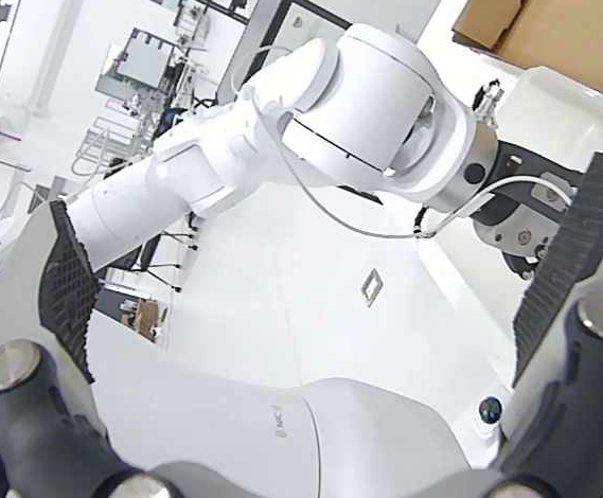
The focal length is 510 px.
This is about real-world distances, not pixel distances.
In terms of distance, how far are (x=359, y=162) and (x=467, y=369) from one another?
56.51 inches

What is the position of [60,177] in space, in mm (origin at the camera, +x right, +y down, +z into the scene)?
(-2859, -821, 6024)

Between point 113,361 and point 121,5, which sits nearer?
point 113,361

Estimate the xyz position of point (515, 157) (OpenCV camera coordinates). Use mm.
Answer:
(142, -60, 332)

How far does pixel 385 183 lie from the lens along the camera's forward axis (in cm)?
35.3

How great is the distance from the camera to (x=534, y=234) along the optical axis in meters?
0.373

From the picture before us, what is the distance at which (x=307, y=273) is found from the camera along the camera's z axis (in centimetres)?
293.2

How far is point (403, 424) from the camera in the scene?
57.0 centimetres

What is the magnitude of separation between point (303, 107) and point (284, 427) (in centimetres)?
32.2

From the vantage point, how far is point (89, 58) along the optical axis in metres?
5.588

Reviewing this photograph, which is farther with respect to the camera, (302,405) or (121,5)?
(121,5)

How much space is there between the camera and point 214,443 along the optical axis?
1.506 feet

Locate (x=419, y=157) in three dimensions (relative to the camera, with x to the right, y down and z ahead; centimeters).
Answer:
(7.7, -6.2, 34.5)

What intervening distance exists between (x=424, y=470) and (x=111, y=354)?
1.054 ft

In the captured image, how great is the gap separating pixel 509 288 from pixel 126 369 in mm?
384

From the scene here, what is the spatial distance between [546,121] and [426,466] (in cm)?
36.9

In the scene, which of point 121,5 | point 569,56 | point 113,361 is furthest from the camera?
point 121,5

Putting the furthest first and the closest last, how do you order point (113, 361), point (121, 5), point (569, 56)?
1. point (121, 5)
2. point (569, 56)
3. point (113, 361)

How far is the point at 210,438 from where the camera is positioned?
46.0 cm

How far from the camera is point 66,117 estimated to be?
232.24 inches

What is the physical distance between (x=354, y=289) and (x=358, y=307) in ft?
0.342

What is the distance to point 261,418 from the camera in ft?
1.689
